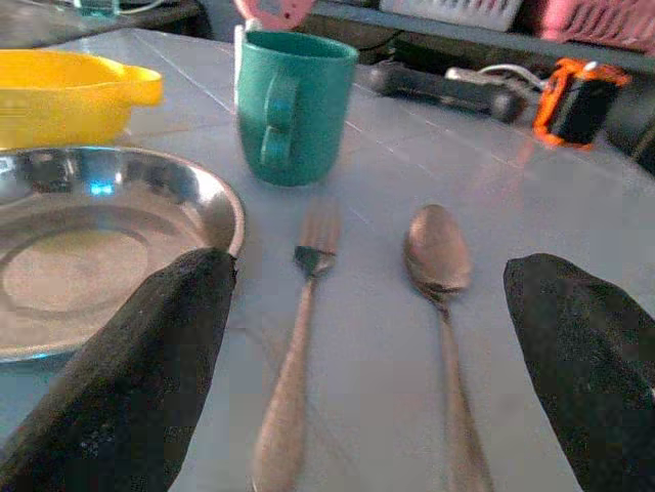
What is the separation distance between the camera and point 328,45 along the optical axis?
0.304m

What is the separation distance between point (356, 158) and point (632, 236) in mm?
234

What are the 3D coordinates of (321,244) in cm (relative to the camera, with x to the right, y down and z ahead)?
(-0.3, 0.3, 24.6)

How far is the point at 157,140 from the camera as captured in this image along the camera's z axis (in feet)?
1.095

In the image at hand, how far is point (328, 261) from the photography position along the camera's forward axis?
0.770 feet

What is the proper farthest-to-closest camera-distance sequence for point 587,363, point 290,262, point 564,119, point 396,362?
point 564,119, point 290,262, point 396,362, point 587,363

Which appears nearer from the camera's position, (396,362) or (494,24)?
(396,362)

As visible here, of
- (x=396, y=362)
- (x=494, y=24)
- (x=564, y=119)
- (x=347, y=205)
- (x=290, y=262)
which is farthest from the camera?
(x=494, y=24)

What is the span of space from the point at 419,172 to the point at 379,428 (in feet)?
0.837

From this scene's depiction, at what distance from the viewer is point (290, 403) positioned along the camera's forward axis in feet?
0.520

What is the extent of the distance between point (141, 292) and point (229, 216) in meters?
0.143

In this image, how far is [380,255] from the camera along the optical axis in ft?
0.814

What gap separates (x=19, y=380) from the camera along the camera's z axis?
0.148m

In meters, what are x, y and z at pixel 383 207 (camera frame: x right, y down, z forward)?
(0.041, -0.023, 0.299)

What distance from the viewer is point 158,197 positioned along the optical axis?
9.49 inches

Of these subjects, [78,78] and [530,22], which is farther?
[530,22]

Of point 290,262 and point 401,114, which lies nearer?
point 290,262

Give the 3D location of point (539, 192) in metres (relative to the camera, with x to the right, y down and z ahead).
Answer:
(0.195, -0.043, 0.377)

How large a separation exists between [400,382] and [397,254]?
0.307 ft

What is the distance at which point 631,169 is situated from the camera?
47.0 centimetres

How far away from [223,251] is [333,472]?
0.302ft

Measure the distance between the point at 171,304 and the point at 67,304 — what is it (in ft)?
0.451

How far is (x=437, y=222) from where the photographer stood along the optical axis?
10.05 inches
